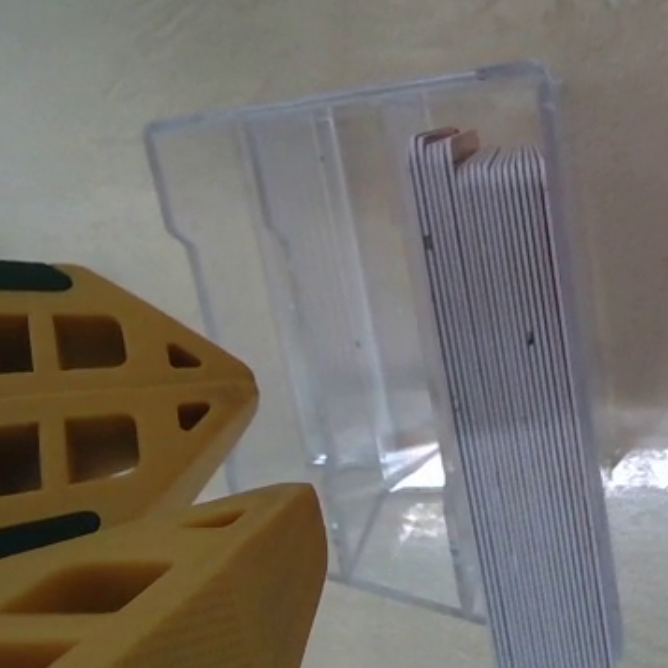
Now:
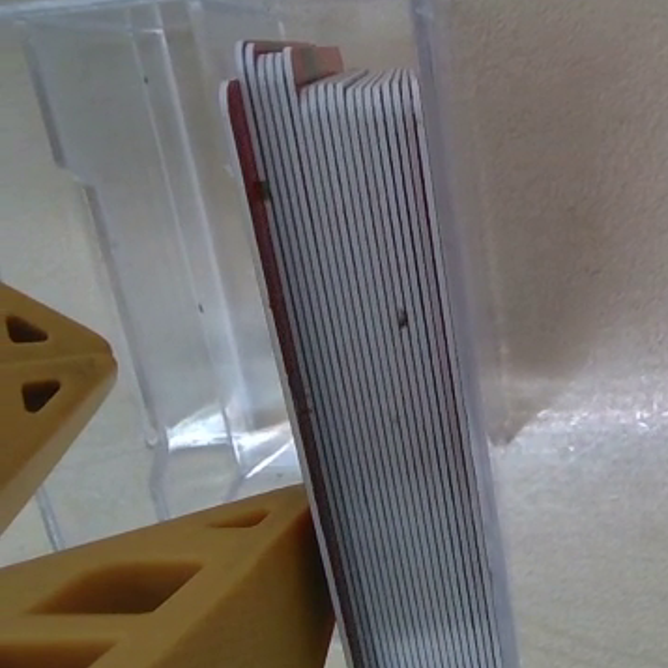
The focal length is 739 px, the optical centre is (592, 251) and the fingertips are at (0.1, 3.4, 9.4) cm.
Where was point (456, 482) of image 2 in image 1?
[572, 472]
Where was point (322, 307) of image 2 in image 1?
[469, 329]
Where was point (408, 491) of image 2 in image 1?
[533, 478]
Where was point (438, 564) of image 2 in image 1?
[557, 542]
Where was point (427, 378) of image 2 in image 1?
[549, 385]
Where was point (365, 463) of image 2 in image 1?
[499, 453]
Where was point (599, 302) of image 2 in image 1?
out of view
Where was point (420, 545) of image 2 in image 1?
[542, 523]
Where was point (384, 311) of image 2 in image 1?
[516, 332]
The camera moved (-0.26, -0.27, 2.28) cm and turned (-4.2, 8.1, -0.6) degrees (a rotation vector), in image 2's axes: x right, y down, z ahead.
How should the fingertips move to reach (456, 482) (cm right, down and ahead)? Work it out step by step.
Match in image 1: (572, 472)
Lens distortion: small
Without the rotation = (572, 472) rotated by (4.2, -8.1, 0.6) degrees = (466, 416)
Disparity in y = 416 - 482 = -66 px
Pixels from centre = 416 - 251 = 165 px
Depth = (focal length × move down - pixels from centre × move ahead) / disparity = (739 × (-0.27) - 165 × 2.28) / (-66) = (-199.53 - 376.2) / (-66) = -575.73 / (-66) = 8.7 cm
Right of the camera = (x - centre x) × depth / focal length = (456 - 592) × 8.7 / 739 = -1.6 cm
Down from the camera = (y - centre y) × depth / focal length = (482 - 251) × 8.7 / 739 = 2.7 cm
From the fingertips = (right, down, depth) - fingertips = (-1.6, 2.7, 8.7) - (0.1, 3.4, 9.4) = (-1.7, -0.7, -0.7) cm
Between the fingers? yes
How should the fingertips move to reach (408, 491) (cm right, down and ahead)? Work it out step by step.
Match in image 1: (533, 478)
Lens distortion: small
Without the rotation = (533, 478) rotated by (4.2, -8.1, 0.6) degrees = (426, 423)
Disparity in y = 423 - 491 = -68 px
Pixels from centre = 423 - 251 = 172 px
Depth = (focal length × move down - pixels from centre × move ahead) / disparity = (739 × (-0.27) - 172 × 2.28) / (-68) = (-199.53 - 392.16) / (-68) = -591.69 / (-68) = 8.7 cm
Right of the camera = (x - centre x) × depth / focal length = (408 - 592) × 8.7 / 739 = -2.2 cm
Down from the camera = (y - centre y) × depth / focal length = (491 - 251) × 8.7 / 739 = 2.8 cm
From the fingertips = (right, down, depth) - fingertips = (-2.2, 2.8, 8.7) - (0.1, 3.4, 9.4) = (-2.3, -0.6, -0.7) cm
Between the fingers? maybe
